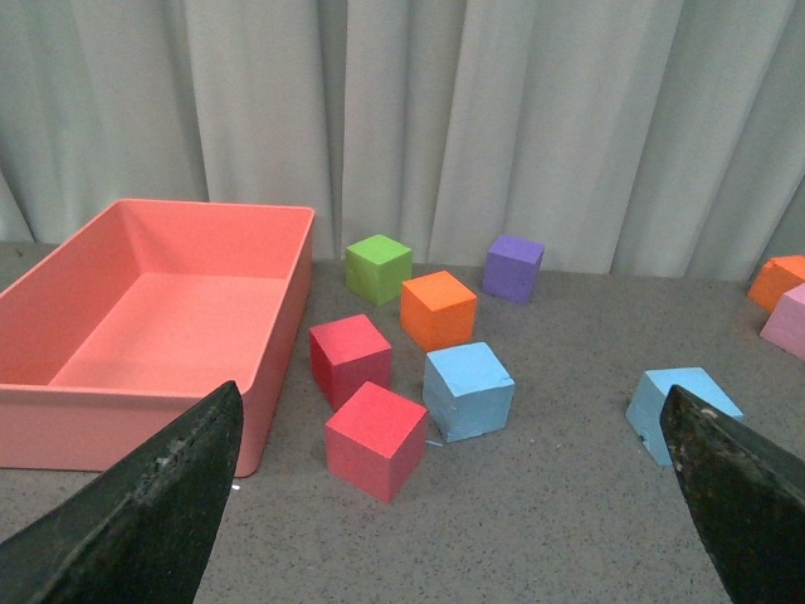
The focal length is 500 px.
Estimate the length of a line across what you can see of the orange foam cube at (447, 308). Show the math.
True span ~ 9.2 cm
Edges: (400, 320), (476, 301)
Apparent span = sqrt((476 - 400)**2 + (320 - 301)**2) = 78 px
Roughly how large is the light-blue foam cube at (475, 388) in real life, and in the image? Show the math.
True span ~ 8.8 cm
Edges: (423, 401), (512, 380)
Apparent span = sqrt((512 - 423)**2 + (401 - 380)**2) = 91 px
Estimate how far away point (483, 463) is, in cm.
43.6
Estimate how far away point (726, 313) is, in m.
0.662
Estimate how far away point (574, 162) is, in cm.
64.4
